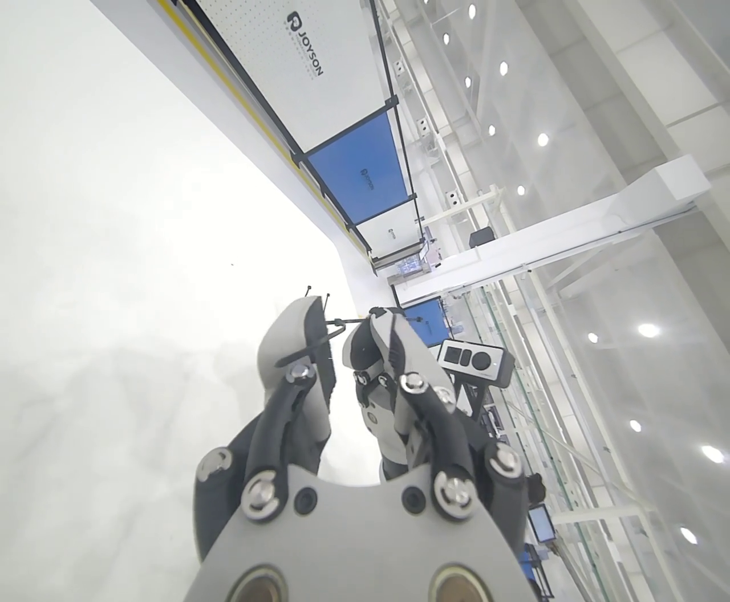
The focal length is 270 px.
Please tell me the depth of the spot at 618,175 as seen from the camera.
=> 2.60 meters
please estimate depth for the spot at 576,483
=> 4.29 meters
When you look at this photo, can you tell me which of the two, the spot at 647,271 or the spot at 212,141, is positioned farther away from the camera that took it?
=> the spot at 647,271
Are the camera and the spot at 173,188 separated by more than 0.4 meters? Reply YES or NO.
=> NO
